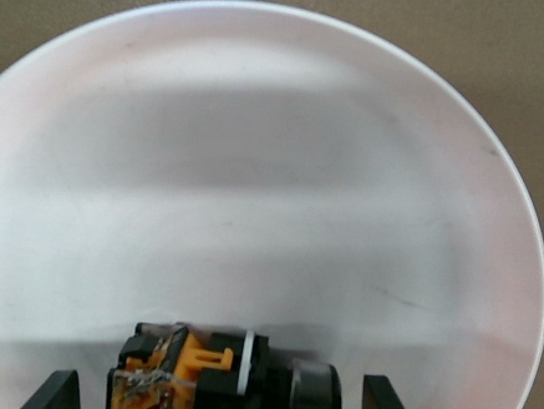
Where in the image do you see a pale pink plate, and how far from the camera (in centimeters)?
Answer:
(x=228, y=158), 14.3 centimetres
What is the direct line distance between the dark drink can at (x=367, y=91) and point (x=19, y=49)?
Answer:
not in this picture
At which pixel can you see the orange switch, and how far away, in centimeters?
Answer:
(x=215, y=402), 13.3 centimetres
